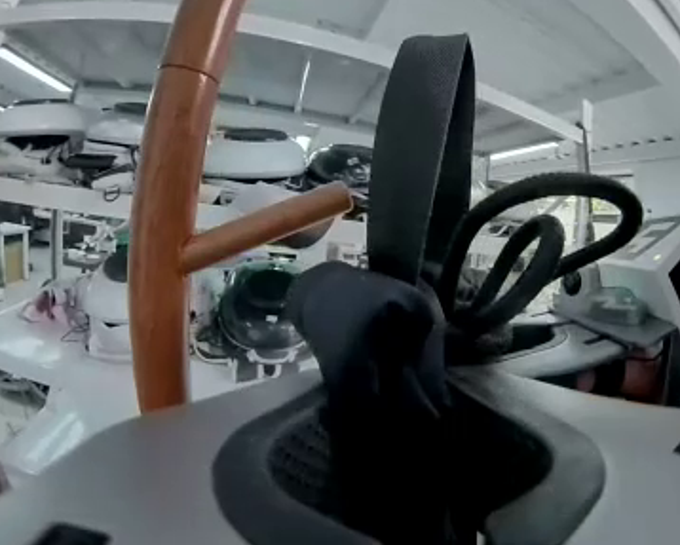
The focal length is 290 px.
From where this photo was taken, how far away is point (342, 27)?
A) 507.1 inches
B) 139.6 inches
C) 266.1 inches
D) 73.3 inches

D

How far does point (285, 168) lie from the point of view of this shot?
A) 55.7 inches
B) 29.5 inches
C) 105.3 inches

B

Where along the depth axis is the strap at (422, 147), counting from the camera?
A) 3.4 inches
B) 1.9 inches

A

